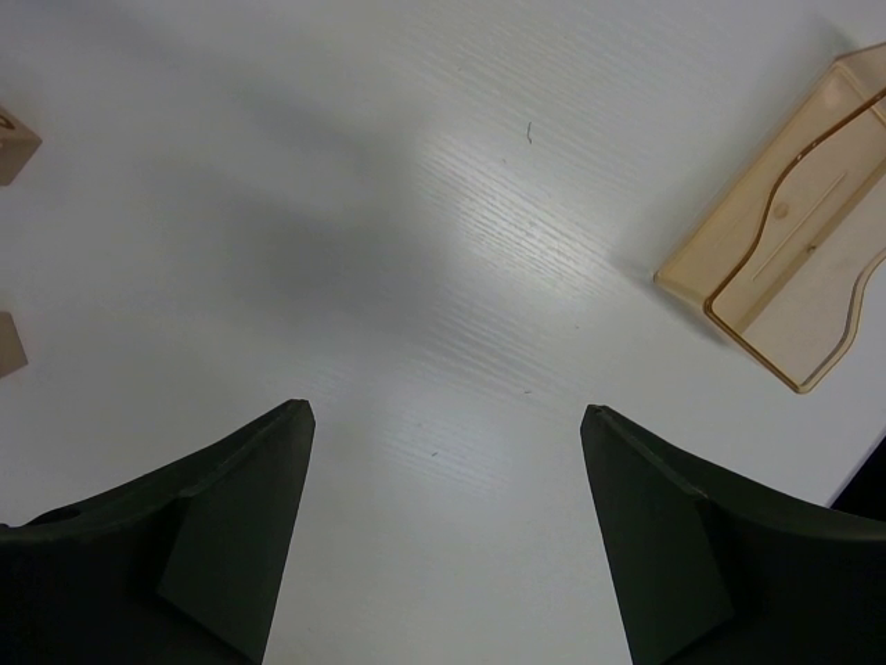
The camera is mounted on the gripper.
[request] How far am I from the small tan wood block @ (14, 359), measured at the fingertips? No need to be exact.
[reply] About 26 centimetres
